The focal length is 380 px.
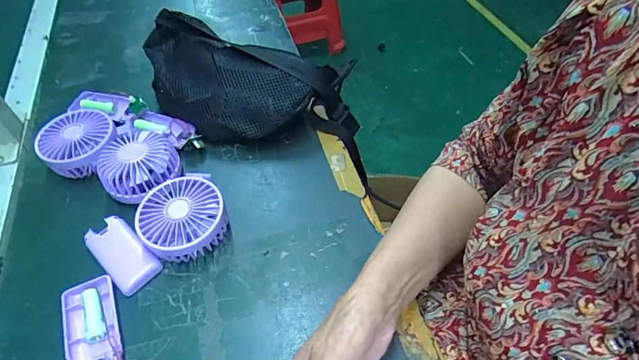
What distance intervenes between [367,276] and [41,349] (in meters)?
0.31

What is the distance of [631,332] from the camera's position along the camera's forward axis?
0.623 feet

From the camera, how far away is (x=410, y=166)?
1481 mm

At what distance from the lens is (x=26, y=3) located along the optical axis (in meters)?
0.87

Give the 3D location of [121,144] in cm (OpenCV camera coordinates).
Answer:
(-23.2, -4.1, 44.7)

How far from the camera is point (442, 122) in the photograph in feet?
5.48

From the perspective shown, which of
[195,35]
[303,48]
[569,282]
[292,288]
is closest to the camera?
[569,282]

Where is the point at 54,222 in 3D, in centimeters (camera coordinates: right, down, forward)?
(-30.9, 5.0, 44.6)

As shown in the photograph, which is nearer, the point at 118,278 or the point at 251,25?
the point at 118,278

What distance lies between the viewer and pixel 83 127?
47.0 cm

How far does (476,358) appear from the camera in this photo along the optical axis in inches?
12.42

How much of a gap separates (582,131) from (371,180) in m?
0.74

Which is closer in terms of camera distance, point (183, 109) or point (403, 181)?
point (183, 109)

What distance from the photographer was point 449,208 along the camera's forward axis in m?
0.36

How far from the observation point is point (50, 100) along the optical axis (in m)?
0.59

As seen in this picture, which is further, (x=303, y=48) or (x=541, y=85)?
(x=303, y=48)

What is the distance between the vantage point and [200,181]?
41.1 cm

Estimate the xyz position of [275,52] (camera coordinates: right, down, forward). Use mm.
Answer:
(-55, -159, 478)

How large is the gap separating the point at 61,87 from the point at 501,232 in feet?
2.11

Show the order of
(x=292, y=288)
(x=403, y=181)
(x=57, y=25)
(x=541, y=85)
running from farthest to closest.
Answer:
(x=403, y=181), (x=57, y=25), (x=292, y=288), (x=541, y=85)

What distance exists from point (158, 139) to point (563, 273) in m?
0.42

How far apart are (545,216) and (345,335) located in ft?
0.50

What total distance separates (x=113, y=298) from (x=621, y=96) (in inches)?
16.84
